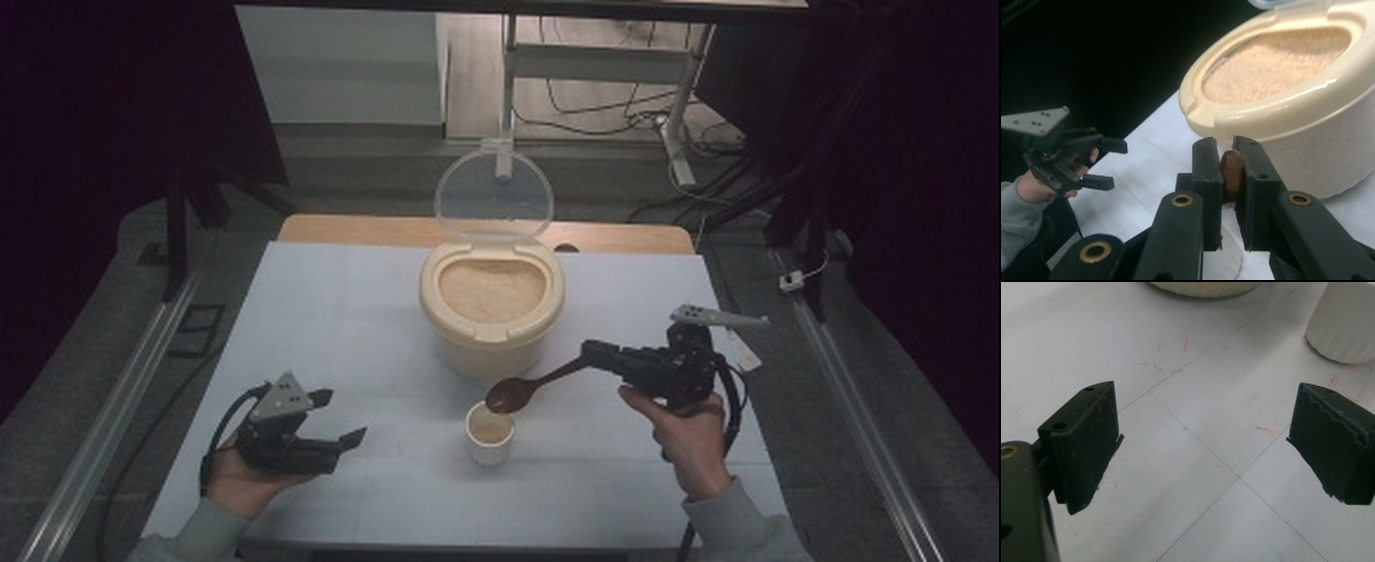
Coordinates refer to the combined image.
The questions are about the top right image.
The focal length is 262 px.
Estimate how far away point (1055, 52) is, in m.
1.043
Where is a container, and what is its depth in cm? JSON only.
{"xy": [1309, 101], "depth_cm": 17.4}
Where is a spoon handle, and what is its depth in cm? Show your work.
Position in the image: (1232, 175)
Edges: (1232, 150), (1232, 201)
Size in the image = 201 - 150 = 51 px
True size ≈ 1.8 cm
Distance = focal length · true size / size in the image = 262 · 1.8 / 51 = 9.2 cm
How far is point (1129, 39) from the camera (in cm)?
118.7
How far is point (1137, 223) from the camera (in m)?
0.396
